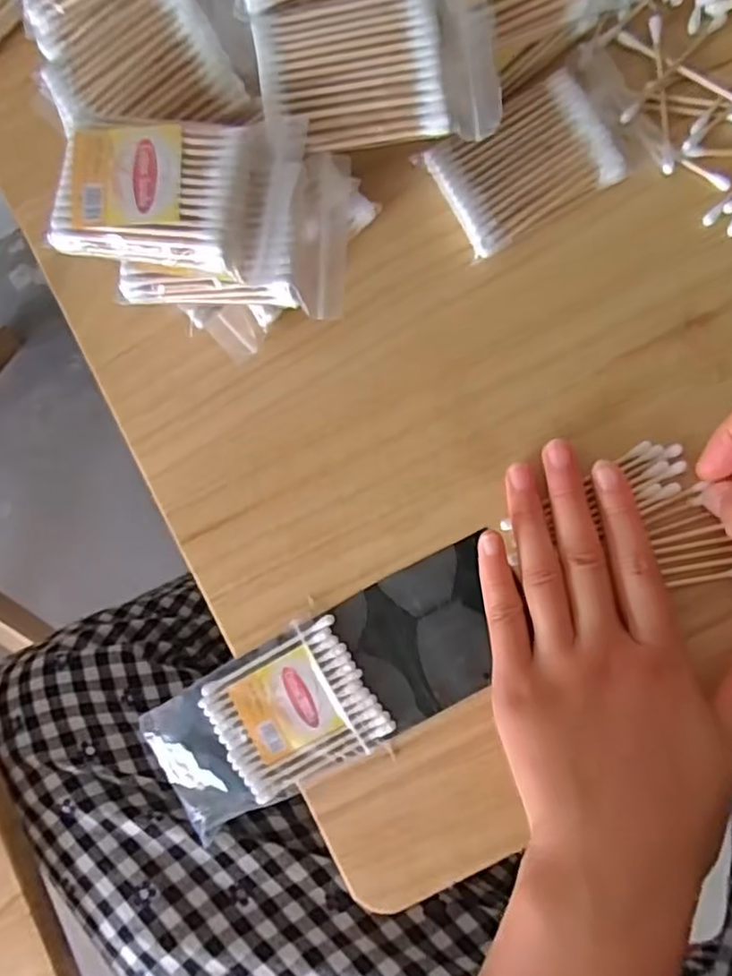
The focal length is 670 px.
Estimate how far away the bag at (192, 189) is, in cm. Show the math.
Edges: (54, 200), (290, 198)
Physical size ≈ 9.0 cm
Size in pixels = √((290 − 54)² + (200 − 198)²) = 236 px
Distance from the camera = focal length × physical size / size in pixels = 670 × 9.0 / 236 = 25.6 cm
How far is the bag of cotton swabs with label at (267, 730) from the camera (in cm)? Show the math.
Edges: (169, 783), (360, 670)
Physical size ≈ 10.0 cm
Size in pixels = √((360 − 169)² + (783 − 670)²) = 222 px
Distance from the camera = focal length × physical size / size in pixels = 670 × 10.0 / 222 = 30.2 cm
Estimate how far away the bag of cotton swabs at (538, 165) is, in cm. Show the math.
Edges: (445, 202), (634, 93)
Physical size ≈ 9.6 cm
Size in pixels = √((634 − 445)² + (202 − 93)²) = 218 px
Distance from the camera = focal length × physical size / size in pixels = 670 × 9.6 / 218 = 29.5 cm
